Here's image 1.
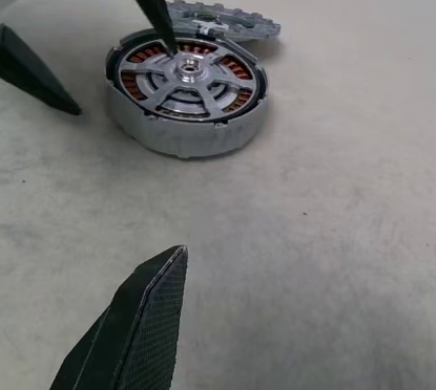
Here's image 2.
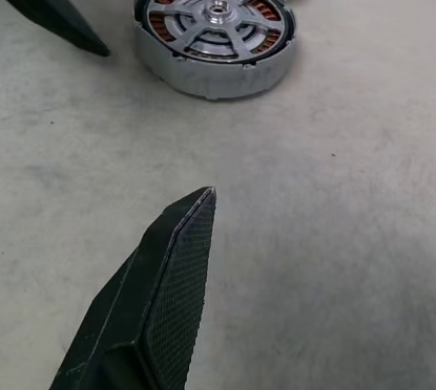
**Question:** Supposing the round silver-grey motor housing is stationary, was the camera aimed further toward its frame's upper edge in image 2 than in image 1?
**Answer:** No

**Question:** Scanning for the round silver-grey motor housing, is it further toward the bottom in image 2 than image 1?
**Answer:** No

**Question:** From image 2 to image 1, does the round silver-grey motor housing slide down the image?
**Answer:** Yes

